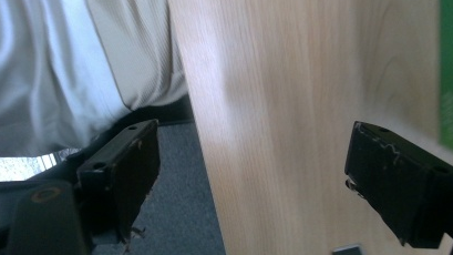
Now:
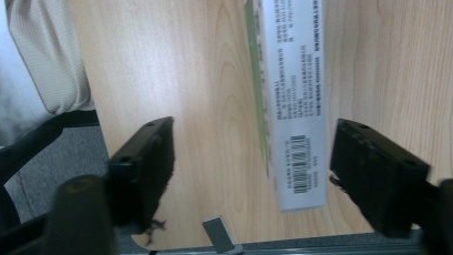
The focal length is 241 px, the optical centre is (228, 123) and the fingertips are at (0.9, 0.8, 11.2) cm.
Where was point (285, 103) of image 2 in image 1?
out of view
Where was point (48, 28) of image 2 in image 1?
out of view
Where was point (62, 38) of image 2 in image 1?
[144, 7]
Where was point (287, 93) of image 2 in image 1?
out of view
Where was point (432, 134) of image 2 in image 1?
out of view
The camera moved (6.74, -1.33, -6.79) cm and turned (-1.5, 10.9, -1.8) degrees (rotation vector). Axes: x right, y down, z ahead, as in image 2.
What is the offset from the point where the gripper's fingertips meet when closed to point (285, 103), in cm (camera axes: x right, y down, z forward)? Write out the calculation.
Same point in image 1: out of view, so can't triangulate
Depth ≈ 12.6 cm
Right of the camera = (x - centre x) · depth / focal length = (285 - 228) · 12.6 / 241 = 3.0 cm
Down from the camera = (y - centre y) · depth / focal length = (103 - 123) · 12.6 / 241 = -1.0 cm
Offset = (right, down, depth) - fingertips = (3.0, -1.0, 12.6) - (0.9, 0.8, 11.2) = (2.1, -1.8, 1.4) cm
Between the fingers? no
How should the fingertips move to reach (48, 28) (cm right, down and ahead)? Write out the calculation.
Same point in image 1: out of view, so can't triangulate
Depth ≈ 23.0 cm
Right of the camera ≈ -17.4 cm
Down from the camera ≈ -9.2 cm
Offset = (right, down, depth) - fingertips = (-17.4, -9.2, 23.0) - (0.9, 0.8, 11.2) = (-18.3, -10.0, 11.8) cm
Between the fingers? no
